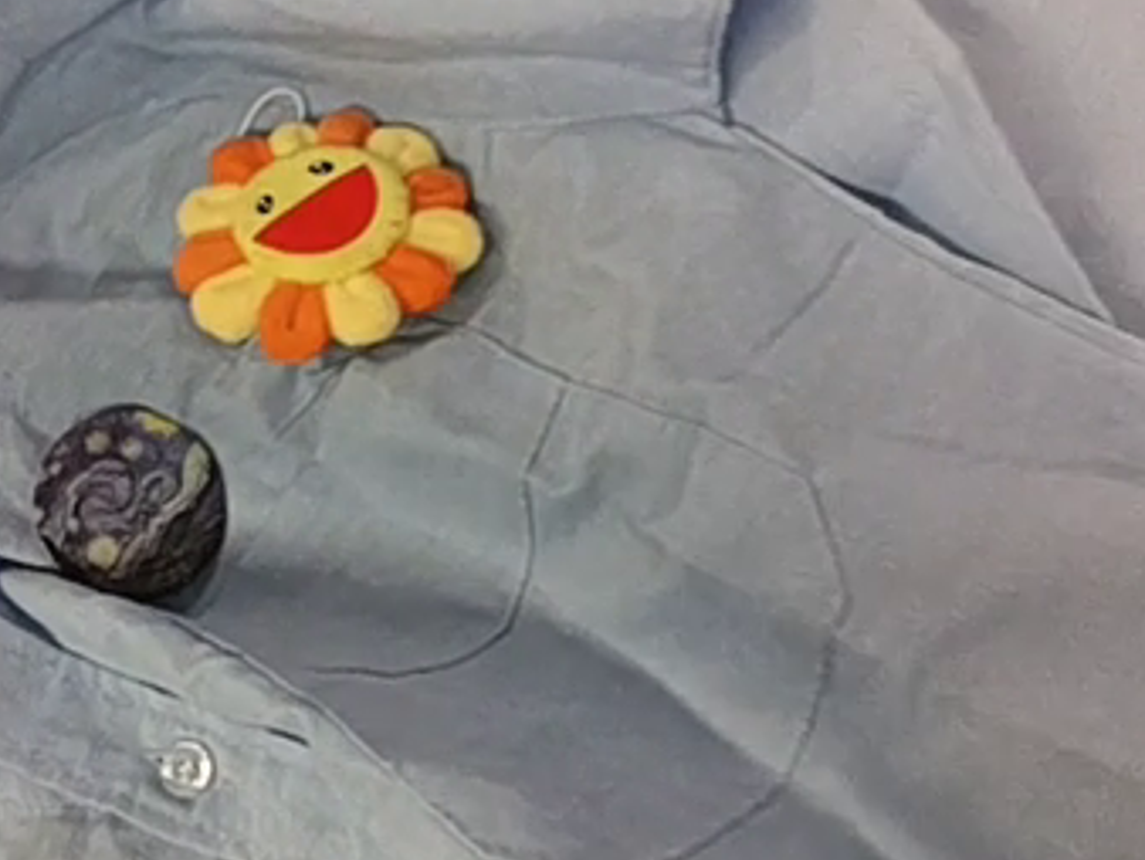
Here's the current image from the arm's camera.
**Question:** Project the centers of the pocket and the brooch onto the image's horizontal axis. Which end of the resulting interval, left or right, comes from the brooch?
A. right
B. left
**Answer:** B

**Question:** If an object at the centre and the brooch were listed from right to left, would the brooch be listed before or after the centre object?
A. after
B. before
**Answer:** A

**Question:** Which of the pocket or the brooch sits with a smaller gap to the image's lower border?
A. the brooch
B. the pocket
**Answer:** B

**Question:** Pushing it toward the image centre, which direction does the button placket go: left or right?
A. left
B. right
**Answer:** B

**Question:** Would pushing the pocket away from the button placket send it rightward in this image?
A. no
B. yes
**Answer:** B

